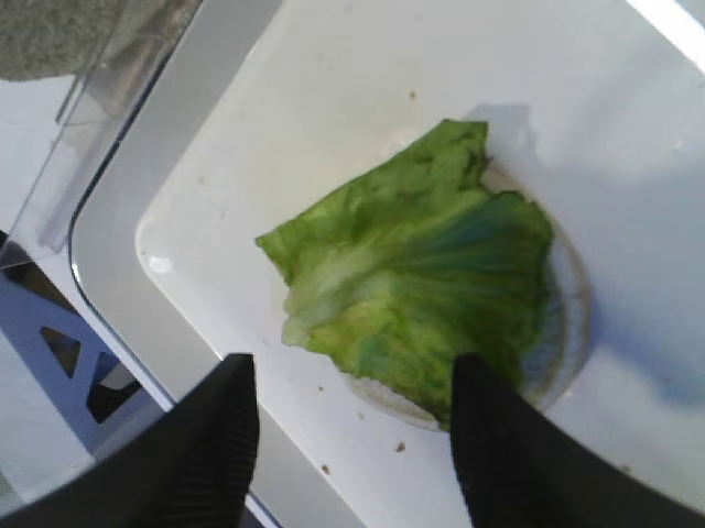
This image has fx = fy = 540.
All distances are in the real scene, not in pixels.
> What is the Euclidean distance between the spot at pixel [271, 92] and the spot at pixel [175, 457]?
13.6 cm.
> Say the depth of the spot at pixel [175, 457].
7.8 cm.
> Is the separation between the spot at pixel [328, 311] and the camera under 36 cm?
Yes.
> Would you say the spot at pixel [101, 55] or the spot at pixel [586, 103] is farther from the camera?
The spot at pixel [101, 55].
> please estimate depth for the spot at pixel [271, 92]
18.5 cm.
